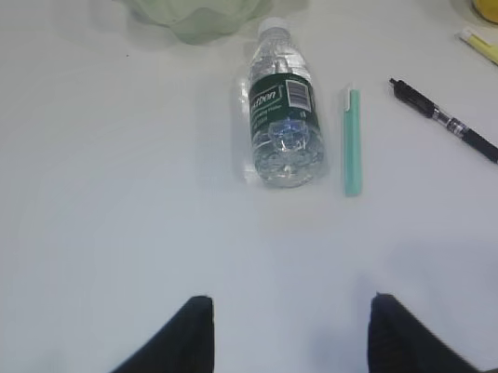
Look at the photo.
> Tell me the sideways offset of the teal pen-shaped stick relative to the end effector. In inches, please. Digits only. Positive means right.
2.3
> How far does the hand need to go straight ahead to be even with the teal pen-shaped stick (inches)? Digits only.
12.3
